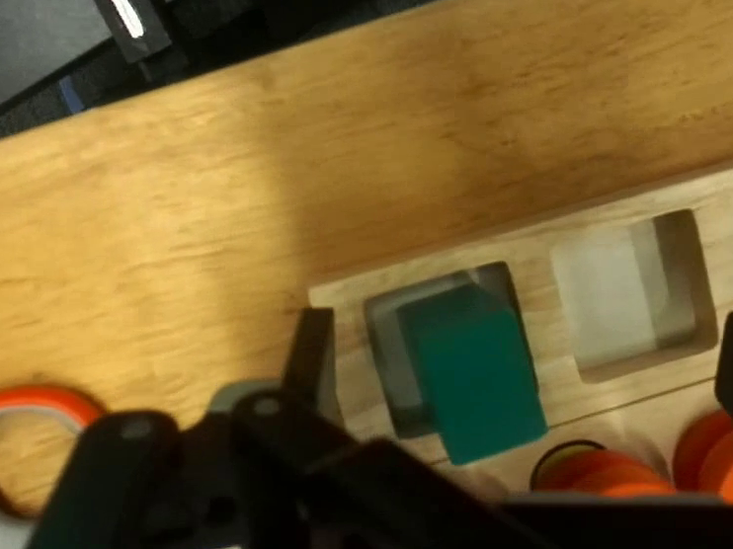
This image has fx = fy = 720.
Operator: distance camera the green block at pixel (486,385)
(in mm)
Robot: around 162 mm
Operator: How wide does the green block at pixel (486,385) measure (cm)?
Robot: around 2.5 cm
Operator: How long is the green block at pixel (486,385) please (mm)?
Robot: around 40 mm
